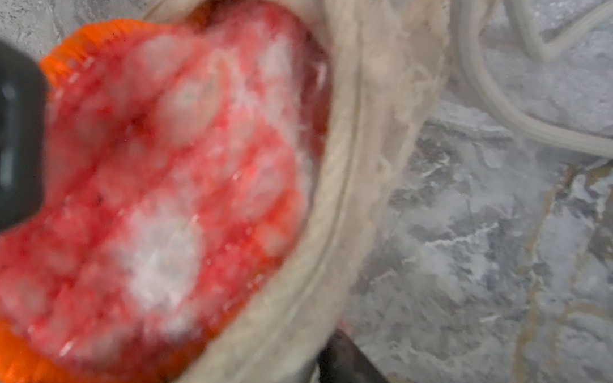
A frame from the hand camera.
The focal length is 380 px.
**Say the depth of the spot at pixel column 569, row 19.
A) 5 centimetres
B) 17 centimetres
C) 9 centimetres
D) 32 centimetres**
B

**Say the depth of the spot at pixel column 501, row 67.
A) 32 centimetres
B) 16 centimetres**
B

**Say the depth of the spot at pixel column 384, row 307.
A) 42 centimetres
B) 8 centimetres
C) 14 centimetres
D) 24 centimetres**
C

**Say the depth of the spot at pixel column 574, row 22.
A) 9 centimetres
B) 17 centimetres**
B

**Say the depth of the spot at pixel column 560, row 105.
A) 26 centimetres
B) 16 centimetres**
B

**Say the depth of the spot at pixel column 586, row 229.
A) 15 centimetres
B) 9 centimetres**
A

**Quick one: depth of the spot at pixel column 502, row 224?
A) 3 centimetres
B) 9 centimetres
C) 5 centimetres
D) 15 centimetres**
D

